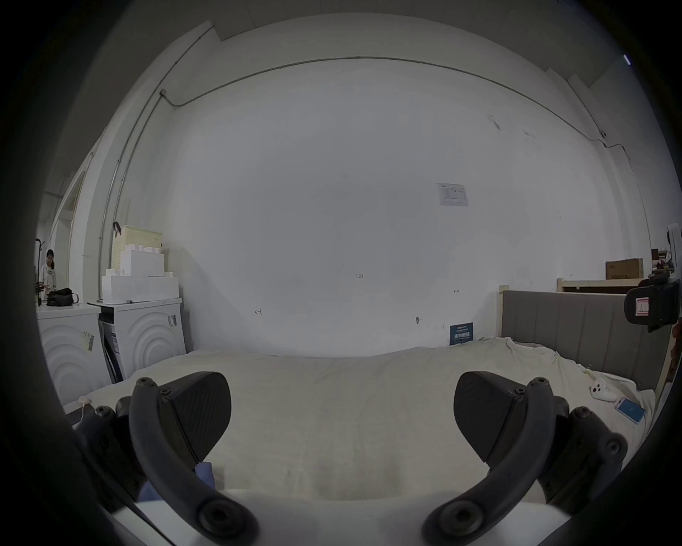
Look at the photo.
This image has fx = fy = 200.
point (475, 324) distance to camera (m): 1.10
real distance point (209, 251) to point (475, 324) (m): 1.88
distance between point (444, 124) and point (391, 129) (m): 0.47
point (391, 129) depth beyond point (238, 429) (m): 0.77
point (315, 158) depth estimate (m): 1.21
